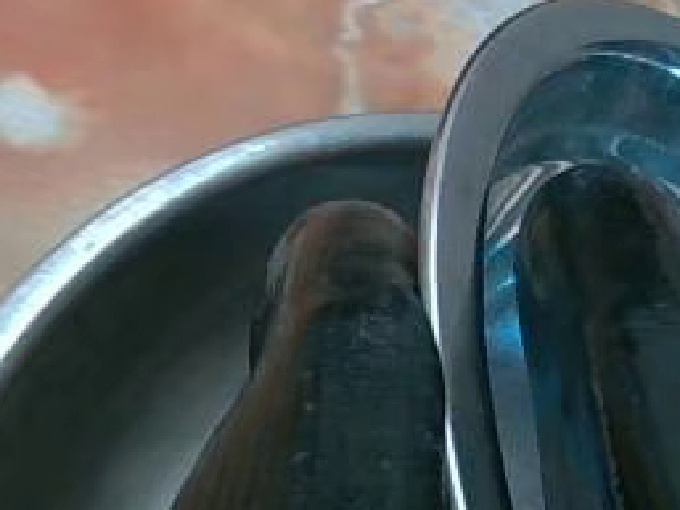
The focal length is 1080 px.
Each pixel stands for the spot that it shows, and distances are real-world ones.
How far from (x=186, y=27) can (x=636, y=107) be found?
0.336 feet

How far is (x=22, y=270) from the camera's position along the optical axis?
0.562 ft

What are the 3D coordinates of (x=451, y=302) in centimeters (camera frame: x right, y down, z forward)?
(0.9, 0.4, 8.5)

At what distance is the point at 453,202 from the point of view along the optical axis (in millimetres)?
96

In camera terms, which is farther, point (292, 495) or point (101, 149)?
point (101, 149)

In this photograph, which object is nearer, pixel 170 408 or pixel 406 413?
pixel 406 413

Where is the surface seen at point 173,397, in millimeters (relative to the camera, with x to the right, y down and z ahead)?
(-22, 19, 146)

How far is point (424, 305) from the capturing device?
0.08 meters

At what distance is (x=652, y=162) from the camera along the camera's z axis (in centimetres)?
16.5

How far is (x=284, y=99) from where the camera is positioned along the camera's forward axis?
0.22 m

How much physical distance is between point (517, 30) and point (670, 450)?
0.07 metres

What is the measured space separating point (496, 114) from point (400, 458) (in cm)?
5.4

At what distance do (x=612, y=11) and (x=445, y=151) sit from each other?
0.06 m

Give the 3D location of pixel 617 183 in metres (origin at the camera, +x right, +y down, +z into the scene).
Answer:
(0.026, -0.007, 0.099)

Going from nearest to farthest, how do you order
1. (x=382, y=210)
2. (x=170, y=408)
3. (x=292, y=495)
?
(x=292, y=495), (x=382, y=210), (x=170, y=408)

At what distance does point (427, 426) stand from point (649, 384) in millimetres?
15

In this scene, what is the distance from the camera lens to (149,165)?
0.636ft

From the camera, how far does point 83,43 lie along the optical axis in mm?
207

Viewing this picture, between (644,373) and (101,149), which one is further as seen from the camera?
(101,149)

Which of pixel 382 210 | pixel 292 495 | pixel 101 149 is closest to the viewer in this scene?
pixel 292 495

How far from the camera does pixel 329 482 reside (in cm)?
6.2

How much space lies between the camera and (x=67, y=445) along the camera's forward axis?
0.13 m

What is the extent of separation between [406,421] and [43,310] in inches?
2.99
